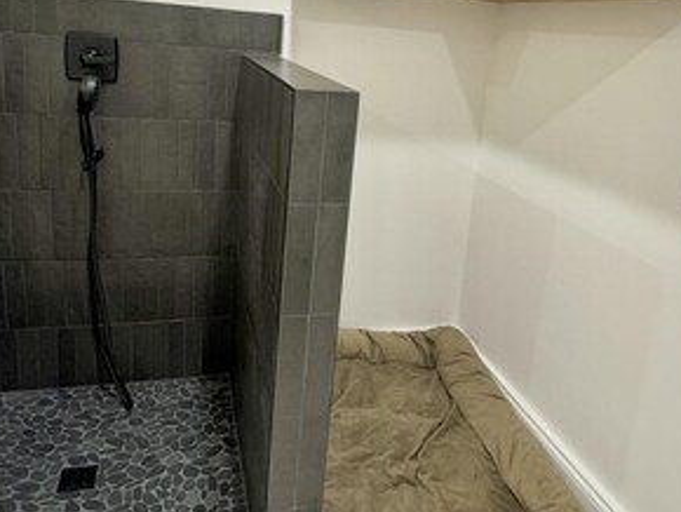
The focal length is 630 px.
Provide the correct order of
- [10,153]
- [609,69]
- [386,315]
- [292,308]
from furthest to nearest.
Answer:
[386,315], [10,153], [609,69], [292,308]

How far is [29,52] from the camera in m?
1.66

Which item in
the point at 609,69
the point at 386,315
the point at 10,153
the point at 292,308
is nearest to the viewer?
the point at 292,308

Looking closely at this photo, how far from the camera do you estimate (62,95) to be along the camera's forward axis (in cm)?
172

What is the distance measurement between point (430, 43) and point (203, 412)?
1339mm

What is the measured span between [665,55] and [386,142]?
97 cm

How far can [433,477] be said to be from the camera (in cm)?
172

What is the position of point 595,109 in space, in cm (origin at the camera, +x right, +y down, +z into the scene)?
(65, -38, 153)

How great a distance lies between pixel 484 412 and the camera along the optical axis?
193cm

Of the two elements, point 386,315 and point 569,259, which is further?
point 386,315

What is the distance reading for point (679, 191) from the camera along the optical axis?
1284 mm

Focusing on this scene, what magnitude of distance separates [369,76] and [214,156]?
558mm

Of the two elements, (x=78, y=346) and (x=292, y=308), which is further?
(x=78, y=346)

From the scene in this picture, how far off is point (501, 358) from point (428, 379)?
0.25 metres

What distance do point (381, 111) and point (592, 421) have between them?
1104 millimetres

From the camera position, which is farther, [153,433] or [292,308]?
[153,433]

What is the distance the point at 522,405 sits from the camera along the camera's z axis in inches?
76.6

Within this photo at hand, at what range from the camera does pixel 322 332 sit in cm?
123

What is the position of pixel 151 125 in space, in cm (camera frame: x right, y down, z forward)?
(-53, -38, 180)

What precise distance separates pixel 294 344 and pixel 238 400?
698 millimetres

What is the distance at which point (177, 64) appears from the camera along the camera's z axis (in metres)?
1.75

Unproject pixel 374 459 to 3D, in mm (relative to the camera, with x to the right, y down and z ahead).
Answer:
(98, 525, 1761)

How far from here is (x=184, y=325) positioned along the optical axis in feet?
6.73
